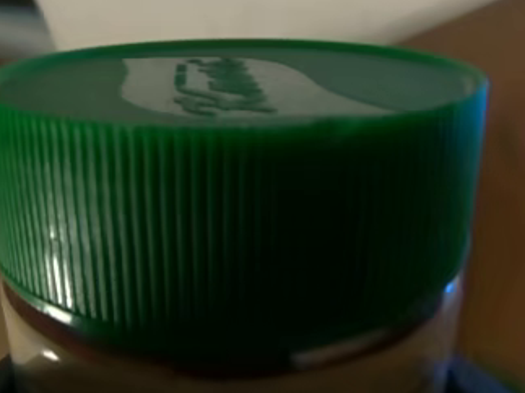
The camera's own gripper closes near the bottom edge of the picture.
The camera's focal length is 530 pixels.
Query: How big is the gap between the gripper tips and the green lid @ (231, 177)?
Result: Something like 6 centimeters.
